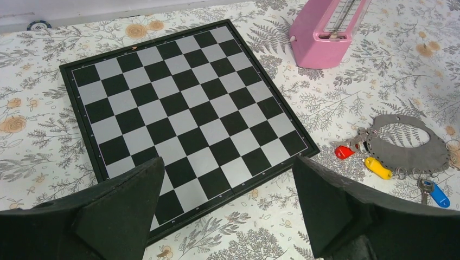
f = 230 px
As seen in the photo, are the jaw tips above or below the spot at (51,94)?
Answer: below
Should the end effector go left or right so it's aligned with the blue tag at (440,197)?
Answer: right
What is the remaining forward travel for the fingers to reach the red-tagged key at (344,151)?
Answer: 0.150 m
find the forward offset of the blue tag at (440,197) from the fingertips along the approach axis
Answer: 0.085 m
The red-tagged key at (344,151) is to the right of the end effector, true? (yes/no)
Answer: yes
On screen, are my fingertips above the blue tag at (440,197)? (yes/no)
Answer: yes
